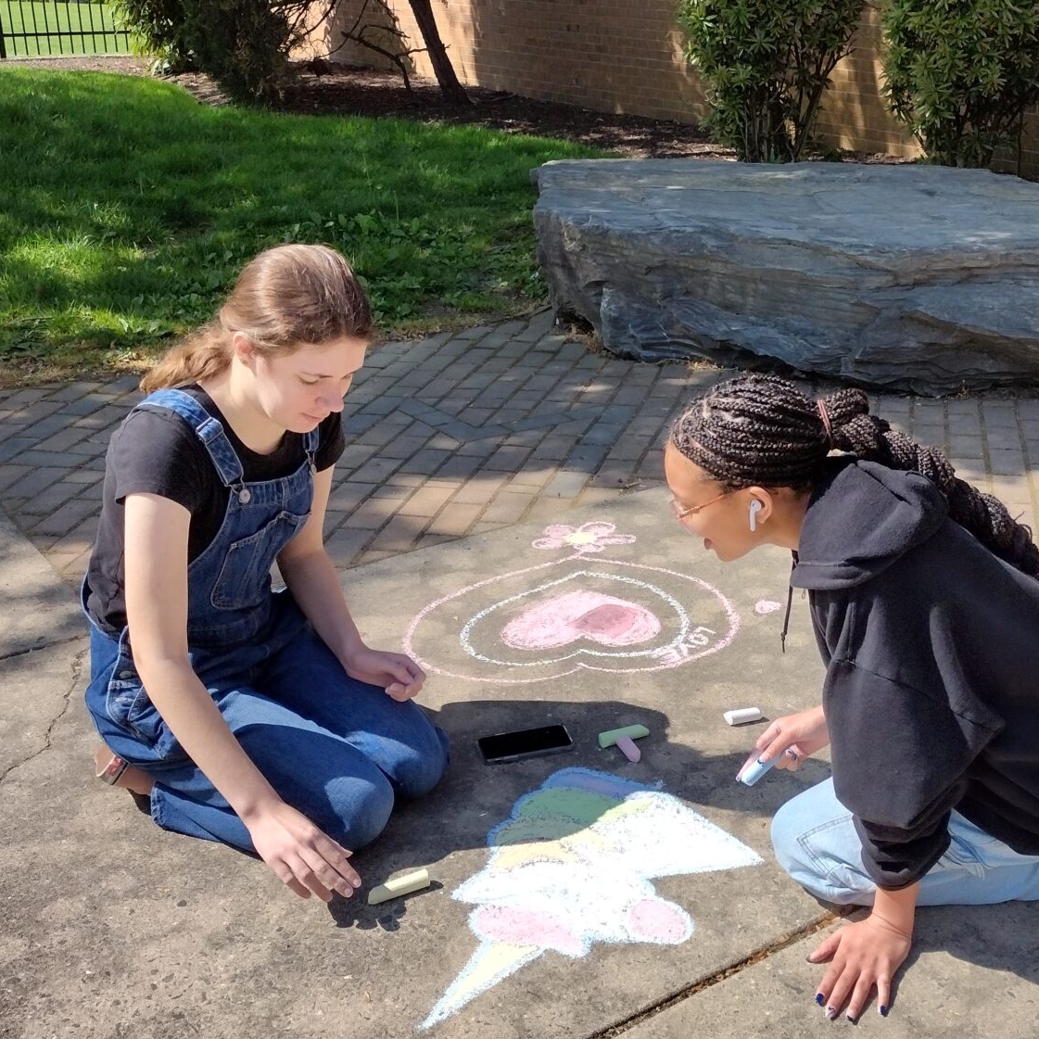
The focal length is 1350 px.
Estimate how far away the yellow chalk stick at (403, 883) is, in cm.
251.8
